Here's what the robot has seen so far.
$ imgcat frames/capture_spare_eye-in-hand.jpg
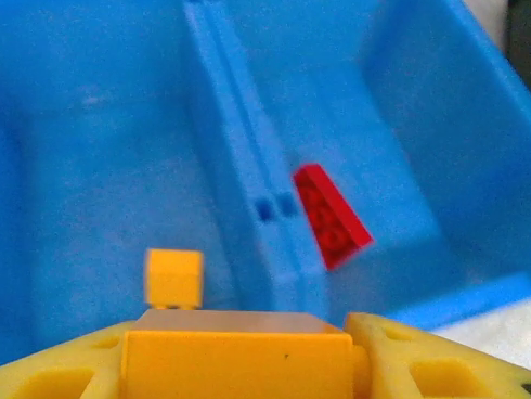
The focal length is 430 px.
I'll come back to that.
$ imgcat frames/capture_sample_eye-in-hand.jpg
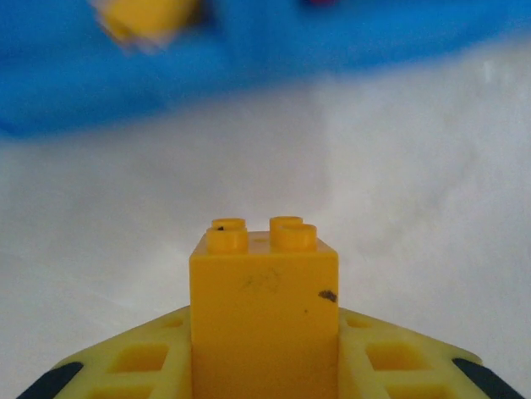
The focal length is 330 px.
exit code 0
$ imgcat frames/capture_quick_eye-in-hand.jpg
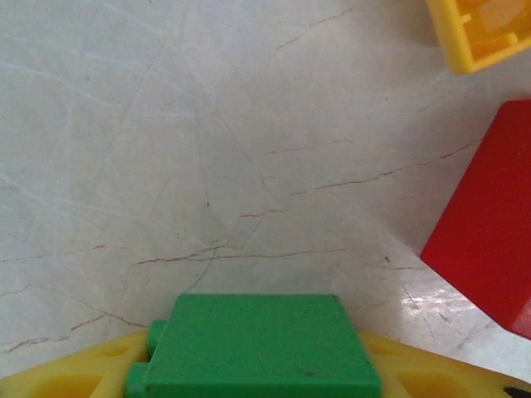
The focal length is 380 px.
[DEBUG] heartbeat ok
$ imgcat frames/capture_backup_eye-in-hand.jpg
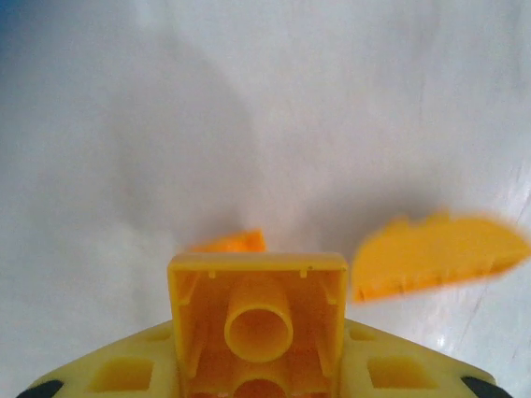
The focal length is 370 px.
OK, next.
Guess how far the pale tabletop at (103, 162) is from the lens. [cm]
16 centimetres
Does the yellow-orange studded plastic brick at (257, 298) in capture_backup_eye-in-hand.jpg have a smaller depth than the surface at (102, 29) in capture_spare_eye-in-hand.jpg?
yes
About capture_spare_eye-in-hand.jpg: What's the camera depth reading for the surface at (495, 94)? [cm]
24 centimetres
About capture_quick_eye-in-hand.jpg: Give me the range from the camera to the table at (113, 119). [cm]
8 centimetres
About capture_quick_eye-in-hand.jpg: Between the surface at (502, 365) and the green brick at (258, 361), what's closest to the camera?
the green brick at (258, 361)
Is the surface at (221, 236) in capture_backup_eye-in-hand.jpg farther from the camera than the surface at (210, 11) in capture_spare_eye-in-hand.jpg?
no
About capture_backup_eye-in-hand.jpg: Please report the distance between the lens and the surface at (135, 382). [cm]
6 centimetres
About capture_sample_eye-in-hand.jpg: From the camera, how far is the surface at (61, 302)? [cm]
16 centimetres
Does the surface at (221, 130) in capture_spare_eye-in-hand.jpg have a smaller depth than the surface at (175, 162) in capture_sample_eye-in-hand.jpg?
no
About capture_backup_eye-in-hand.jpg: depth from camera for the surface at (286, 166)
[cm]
16 centimetres
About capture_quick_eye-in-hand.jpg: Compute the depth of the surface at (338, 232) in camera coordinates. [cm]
9 centimetres
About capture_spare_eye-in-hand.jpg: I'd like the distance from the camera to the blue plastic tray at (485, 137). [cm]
25 centimetres
